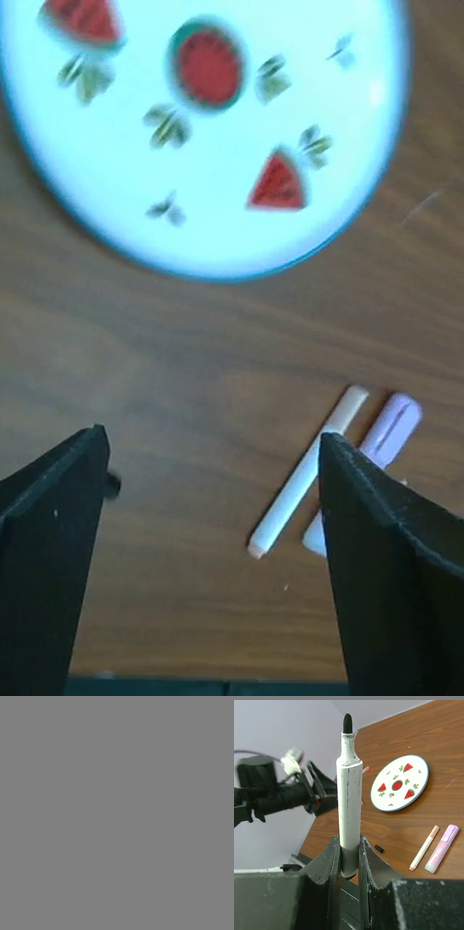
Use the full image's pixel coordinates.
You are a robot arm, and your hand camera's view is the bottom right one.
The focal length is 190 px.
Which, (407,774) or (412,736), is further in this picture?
(412,736)

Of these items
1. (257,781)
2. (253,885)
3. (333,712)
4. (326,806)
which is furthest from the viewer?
(333,712)

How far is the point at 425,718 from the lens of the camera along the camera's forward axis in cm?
68.1

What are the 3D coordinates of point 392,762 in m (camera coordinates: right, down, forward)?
(0.149, -0.179, 0.662)

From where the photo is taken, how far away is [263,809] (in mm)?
397

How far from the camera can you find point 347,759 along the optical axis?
8.8 centimetres

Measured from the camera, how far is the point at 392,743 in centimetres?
74.8

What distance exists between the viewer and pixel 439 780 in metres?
0.52

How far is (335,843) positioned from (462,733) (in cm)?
58.5

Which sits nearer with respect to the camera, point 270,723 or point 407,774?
point 407,774

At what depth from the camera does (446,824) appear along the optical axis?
449 mm

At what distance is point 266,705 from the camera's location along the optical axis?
769 mm

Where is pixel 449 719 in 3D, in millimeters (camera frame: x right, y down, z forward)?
(316, -299, 594)

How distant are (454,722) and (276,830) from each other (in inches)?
30.38

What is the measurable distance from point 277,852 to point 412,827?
0.61 metres

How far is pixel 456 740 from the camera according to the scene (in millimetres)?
539

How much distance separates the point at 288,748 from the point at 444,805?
0.67 metres
